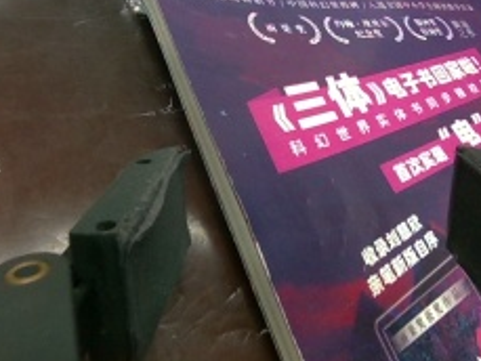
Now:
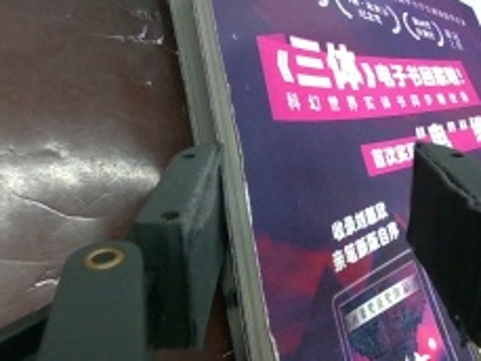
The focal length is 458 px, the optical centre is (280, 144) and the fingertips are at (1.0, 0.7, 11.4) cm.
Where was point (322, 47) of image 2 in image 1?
[321, 83]
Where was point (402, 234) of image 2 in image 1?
[442, 241]
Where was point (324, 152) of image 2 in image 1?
[340, 184]
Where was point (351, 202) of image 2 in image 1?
[379, 224]
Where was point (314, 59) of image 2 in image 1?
[314, 99]
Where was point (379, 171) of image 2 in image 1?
[405, 184]
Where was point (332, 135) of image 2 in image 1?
[346, 165]
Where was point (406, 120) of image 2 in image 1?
[426, 125]
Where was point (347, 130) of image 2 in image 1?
[362, 155]
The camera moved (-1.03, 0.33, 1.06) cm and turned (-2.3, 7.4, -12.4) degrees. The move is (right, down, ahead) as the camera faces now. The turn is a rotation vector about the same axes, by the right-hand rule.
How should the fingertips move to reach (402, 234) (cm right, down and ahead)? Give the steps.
In image 1: (442, 241)
Lens distortion: small
Corrected for the turn = (442, 241) rotated by (2.3, -7.4, 12.4) degrees = (356, 244)
Parallax in x = 356 - 402 = -46 px
Pixels from centre = 356 - 280 = 76 px
Depth = (focal length * move right - pixels from centre * move ahead) / parallax = (458 * (-1.03) - 76 * 1.06) / (-46) = (-471.74 - 80.56) / (-46) = -552.3 / (-46) = 12.0 cm
Right of the camera = (x - centre x) * depth / focal length = (402 - 280) * 12.0 / 458 = 3.2 cm
Down from the camera = (y - centre y) * depth / focal length = (234 - 144) * 12.0 / 458 = 2.4 cm
From the fingertips = (right, down, depth) - fingertips = (3.2, 2.4, 12.0) - (1.0, 0.7, 11.4) = (2.2, 1.7, 0.6) cm
Is that point where the fingertips would close? maybe
